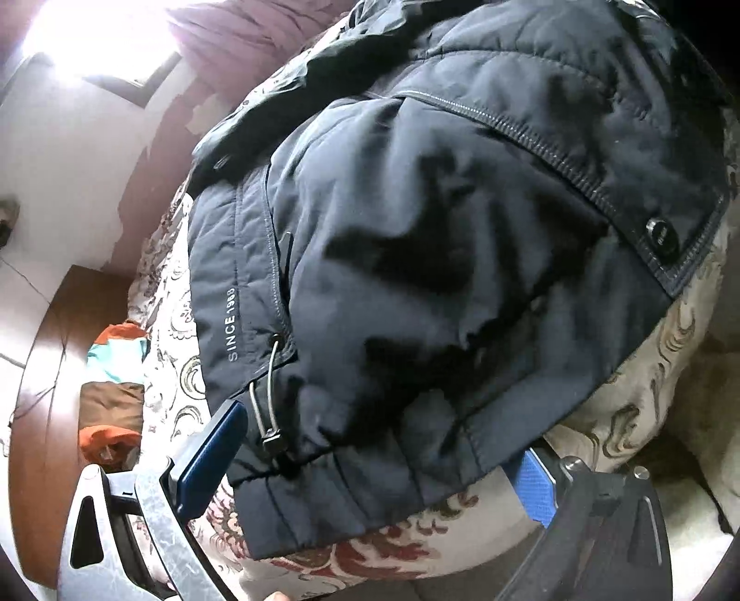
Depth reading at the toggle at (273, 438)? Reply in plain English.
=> It's roughly 117 mm from the lens.
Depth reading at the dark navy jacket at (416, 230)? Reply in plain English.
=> It's roughly 102 mm from the lens.
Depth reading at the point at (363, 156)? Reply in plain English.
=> It's roughly 125 mm from the lens.
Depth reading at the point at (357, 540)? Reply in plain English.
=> It's roughly 115 mm from the lens.
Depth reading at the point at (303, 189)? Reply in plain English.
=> It's roughly 152 mm from the lens.
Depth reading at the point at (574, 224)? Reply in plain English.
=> It's roughly 81 mm from the lens.
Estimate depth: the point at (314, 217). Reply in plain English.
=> Estimated at 136 mm.
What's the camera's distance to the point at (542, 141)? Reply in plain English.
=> About 79 mm.
